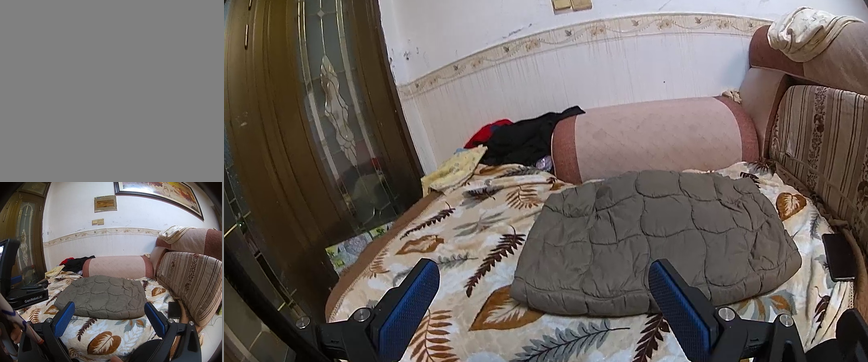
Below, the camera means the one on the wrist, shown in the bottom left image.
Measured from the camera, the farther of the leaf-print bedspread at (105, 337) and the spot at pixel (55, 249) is the spot at pixel (55, 249).
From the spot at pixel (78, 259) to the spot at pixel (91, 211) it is 748 millimeters.
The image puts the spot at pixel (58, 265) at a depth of 1172 millimeters.
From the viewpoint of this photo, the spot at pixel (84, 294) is 454 millimeters away.
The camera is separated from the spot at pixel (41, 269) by 1154 millimeters.
